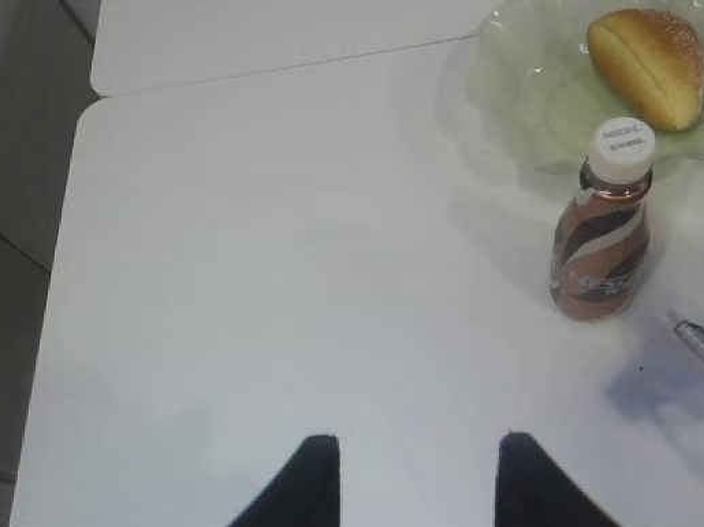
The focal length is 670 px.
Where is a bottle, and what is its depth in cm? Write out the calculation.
Location: (602, 232)
Opposite edges: (567, 207), (648, 232)
Size in pixels = √((648 − 567)² + (232 − 207)²) = 85 px
Actual size ≈ 4.9 cm
Depth = focal length × actual size / size in pixels = 670 × 4.9 / 85 = 38.6 cm
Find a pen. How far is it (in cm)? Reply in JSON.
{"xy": [693, 335], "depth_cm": 44.9}
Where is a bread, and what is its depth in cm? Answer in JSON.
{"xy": [647, 51], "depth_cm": 50.0}
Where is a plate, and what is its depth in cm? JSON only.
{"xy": [535, 85], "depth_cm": 56.3}
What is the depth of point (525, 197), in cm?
52.4
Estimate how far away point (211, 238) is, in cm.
54.9
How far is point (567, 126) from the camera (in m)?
0.545
